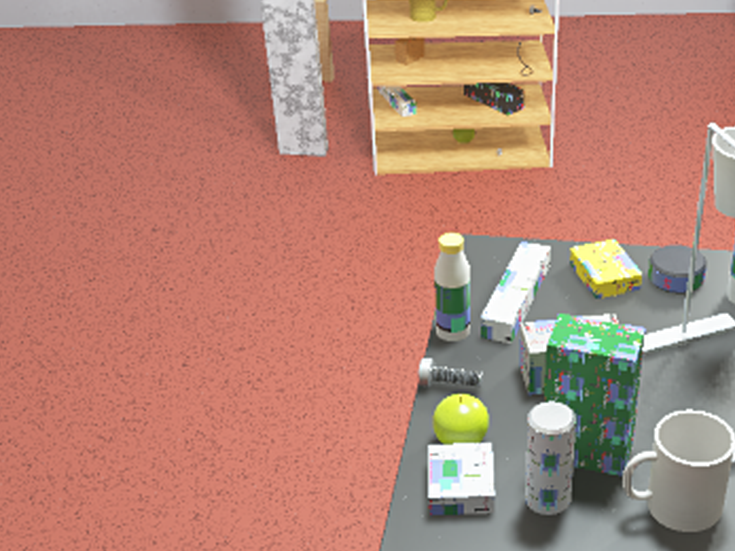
From the camera's viewpoint, the farther of the box located at (604, 270) and the spot at (384, 333) is the spot at (384, 333).
The can located at (674, 268) is at a depth of 1.61 m.
The depth of the spot at (664, 509) is 1.24 m.
Of the two, the spot at (109, 501) and the spot at (617, 486), the farther is the spot at (109, 501).
Comparing the spot at (467, 486) with the spot at (729, 297), the object at greater depth is the spot at (729, 297).
